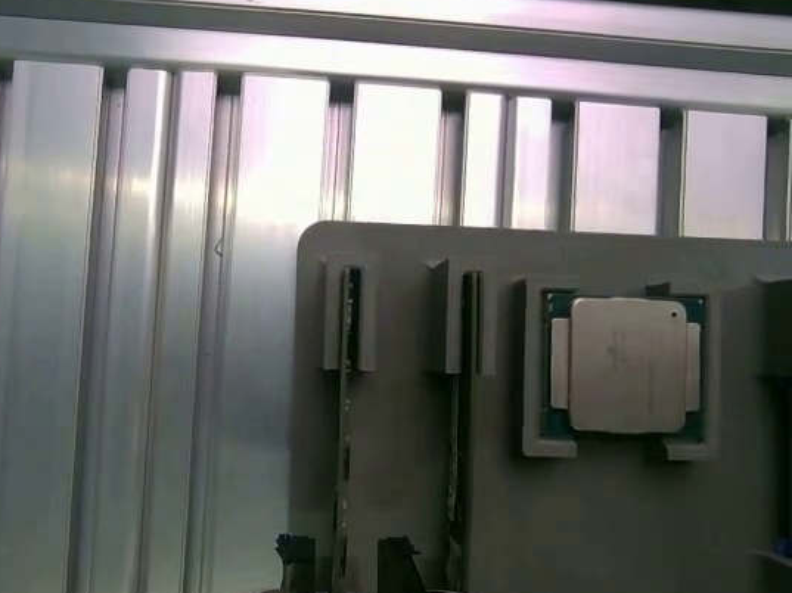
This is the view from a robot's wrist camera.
Question: Width of the square silver processor seen at 630,365 please. (in cm)
Answer: 4.0 cm

Question: Estimate the camera's range to the square silver processor seen at 630,365. (in cm)
Answer: 18.2 cm

